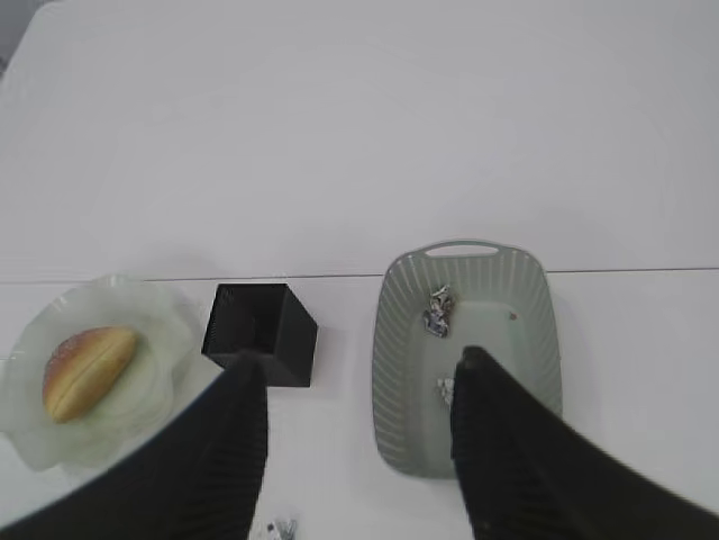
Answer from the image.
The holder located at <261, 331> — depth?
0.616 m
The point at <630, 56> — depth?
0.696 m
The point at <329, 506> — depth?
0.522 m
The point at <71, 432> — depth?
0.602 m
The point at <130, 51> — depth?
0.940 m
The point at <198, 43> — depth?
0.908 m
